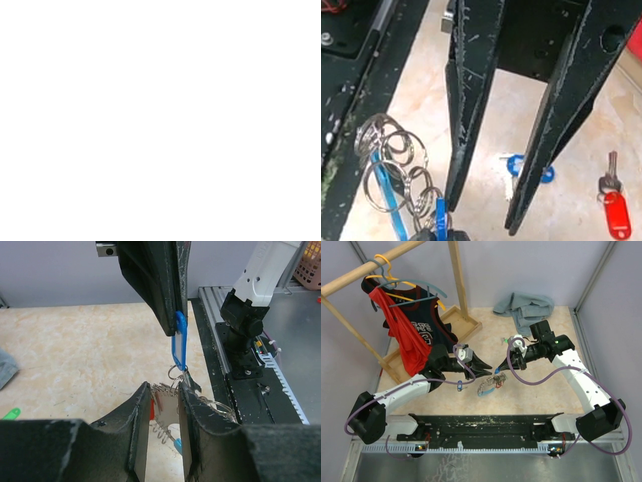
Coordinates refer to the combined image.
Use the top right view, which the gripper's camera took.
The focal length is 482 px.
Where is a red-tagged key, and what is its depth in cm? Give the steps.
Pixel: (615, 211)
Endpoints: (606, 170), (621, 240)
Apparent size = sqrt((621 - 606)**2 + (240 - 170)**2) = 72 px
Physical size ~ 7.2 cm
Depth = focal length * physical size / apparent size = 482 * 7.2 / 72 = 48.2 cm
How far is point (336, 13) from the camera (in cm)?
53.3
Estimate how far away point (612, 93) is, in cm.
52.8
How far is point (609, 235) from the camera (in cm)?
45.5
